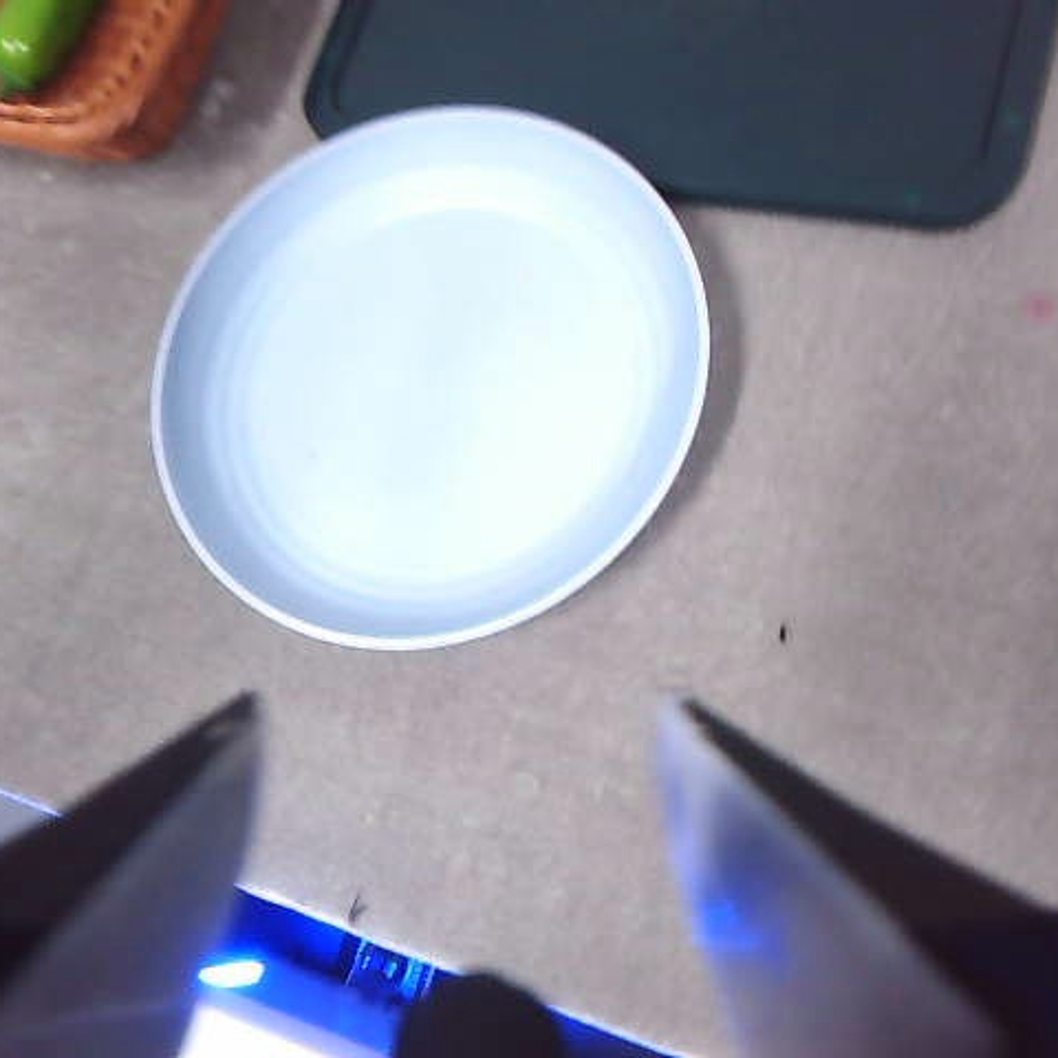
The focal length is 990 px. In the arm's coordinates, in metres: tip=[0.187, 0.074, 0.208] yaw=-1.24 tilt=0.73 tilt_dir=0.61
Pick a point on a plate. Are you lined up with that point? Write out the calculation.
Plate: pixel (457, 380)
Going straight down, the gripper lands at: (615, 825)
Offset right in the image ≈ -0.051 m
Offset up in the image ≈ 0.156 m
Image right, in the arm's axes = (cos(yaw), sin(yaw)) = (cos(-1.24), sin(-1.24)) = (0.325, -0.946)
Image up, in the arm's axes = (-sin(yaw), cos(yaw)) = (0.946, 0.325)
Move = offset right × image right + offset up × image up = -0.051 × (0.325, -0.946) + 0.156 × (0.946, 0.325) = (0.131, 0.099) m
Goal = tip + move = (0.187, 0.074) + (0.131, 0.099) = (0.318, 0.173) m
Length of the move = √(0.131² + 0.099²) = 0.164 m
Lined up (within 0.02 m)? 0.164 ≥ 0.02, so no
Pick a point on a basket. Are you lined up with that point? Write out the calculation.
Basket: pixel (133, 93)
Going straight down, the gripper lands at: (615, 825)
Offset right in the image ≈ -0.156 m
Offset up in the image ≈ 0.249 m
Image right, in the arm's axes = (cos(yaw), sin(yaw)) = (cos(-1.24), sin(-1.24)) = (0.325, -0.946)
Image up, in the arm's axes = (-sin(yaw), cos(yaw)) = (0.946, 0.325)
Move = offset right × image right + offset up × image up = -0.156 × (0.325, -0.946) + 0.249 × (0.946, 0.325) = (0.185, 0.229) m
Goal = tip + move = (0.187, 0.074) + (0.185, 0.229) = (0.372, 0.303) m
Length of the move = √(0.185² + 0.229²) = 0.294 m
Lined up (within 0.02 m)? 0.294 ≥ 0.02, so no
